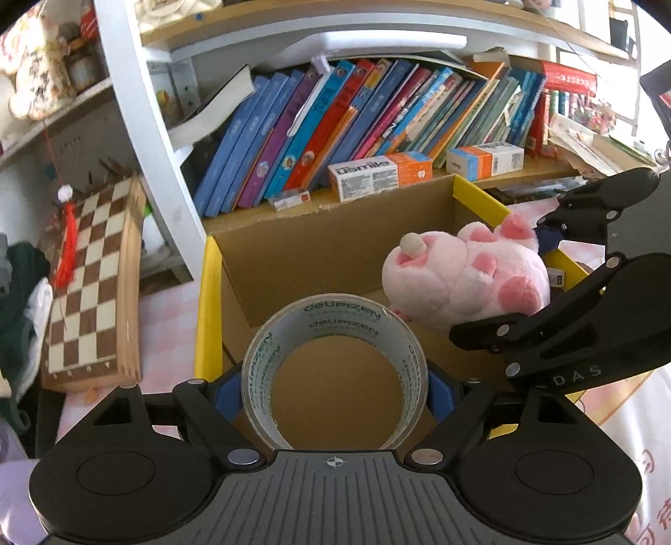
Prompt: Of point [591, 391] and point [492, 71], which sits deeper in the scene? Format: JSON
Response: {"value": "point [492, 71]"}

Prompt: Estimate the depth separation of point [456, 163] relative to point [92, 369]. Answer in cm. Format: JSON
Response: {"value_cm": 19.3}

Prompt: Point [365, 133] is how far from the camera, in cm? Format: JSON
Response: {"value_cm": 42.6}

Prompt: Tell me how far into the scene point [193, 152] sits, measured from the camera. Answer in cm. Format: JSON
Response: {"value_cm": 40.3}

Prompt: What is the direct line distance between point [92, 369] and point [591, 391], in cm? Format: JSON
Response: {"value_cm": 48.9}

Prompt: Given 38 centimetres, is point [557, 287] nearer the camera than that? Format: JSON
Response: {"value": true}

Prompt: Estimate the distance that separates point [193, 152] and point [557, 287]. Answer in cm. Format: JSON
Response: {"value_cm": 47.7}

